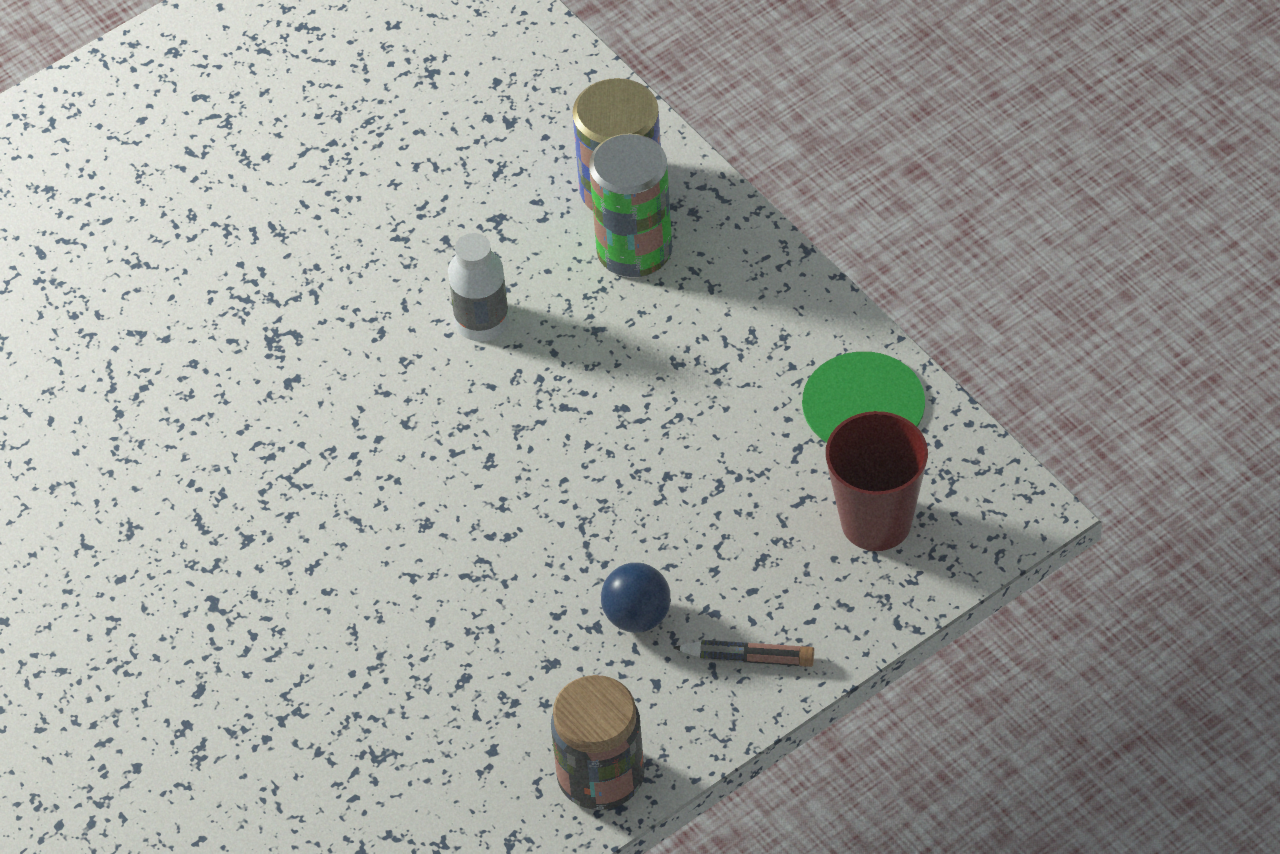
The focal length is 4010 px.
- I'd like the distance from the camera to pixel [625, 257].
(1) 16.0 feet
(2) 22.8 feet
(3) 11.3 feet
- 3
- Length of the straight line joining the bottle at pixel [478, 289] and the ball at pixel [635, 597]?
(1) 1.1 feet
(2) 1.6 feet
(3) 0.7 feet
- 1
- Ranking pixel [814, 235] and the jar at pixel [597, 742] by distance from the camera, which comes out farther?
(1) the jar at pixel [597, 742]
(2) pixel [814, 235]
- 2
- I'm trying to tell which is farther from the camera, the coaster at pixel [860, 390] or pixel [1005, 391].
(1) the coaster at pixel [860, 390]
(2) pixel [1005, 391]
- 2
